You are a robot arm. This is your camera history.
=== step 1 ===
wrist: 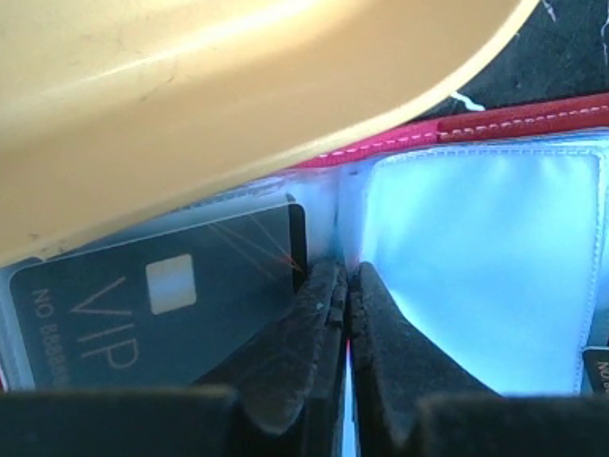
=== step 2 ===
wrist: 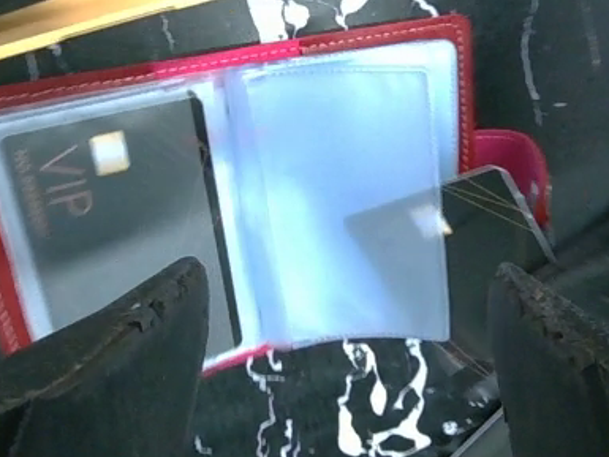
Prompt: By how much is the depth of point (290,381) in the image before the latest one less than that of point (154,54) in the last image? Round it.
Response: 11 cm

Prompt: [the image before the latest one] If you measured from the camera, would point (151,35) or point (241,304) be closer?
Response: point (151,35)

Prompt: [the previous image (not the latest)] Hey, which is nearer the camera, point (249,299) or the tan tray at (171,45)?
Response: the tan tray at (171,45)

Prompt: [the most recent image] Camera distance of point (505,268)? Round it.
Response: approximately 14 cm

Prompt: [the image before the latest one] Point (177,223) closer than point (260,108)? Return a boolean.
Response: false

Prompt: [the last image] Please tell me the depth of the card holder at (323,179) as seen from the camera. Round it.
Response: approximately 21 cm

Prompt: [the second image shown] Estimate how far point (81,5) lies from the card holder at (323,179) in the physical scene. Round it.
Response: approximately 9 cm

